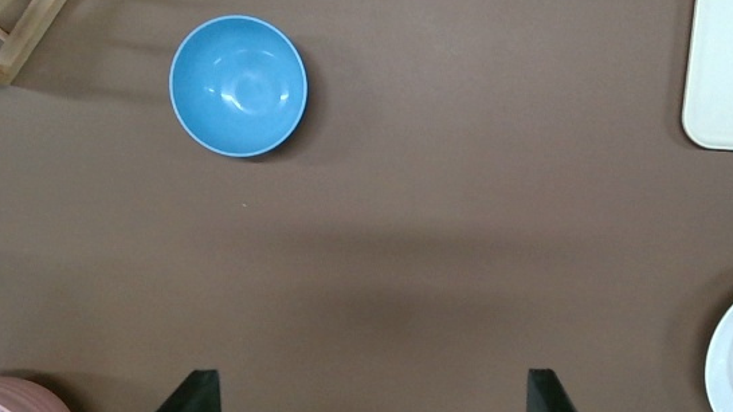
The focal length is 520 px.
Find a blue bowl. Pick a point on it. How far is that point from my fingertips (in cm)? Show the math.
Where the fingertips would meet: at (375, 381), depth ≈ 16.4 cm
Blue bowl: at (238, 85), depth ≈ 53.7 cm
Ahead = object depth − fingertip depth = 53.7 − 16.4 = 37.3 cm
Right of the fingertips ≈ -16.6 cm
Down from the fingertips ≈ -16.5 cm
Total distance = √(ahead² + right² + down²) = √(37.3² + (-16.6)² + (-16.5)²) = 44.0 cm
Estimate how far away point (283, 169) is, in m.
0.556
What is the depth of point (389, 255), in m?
0.563
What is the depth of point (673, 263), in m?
0.554
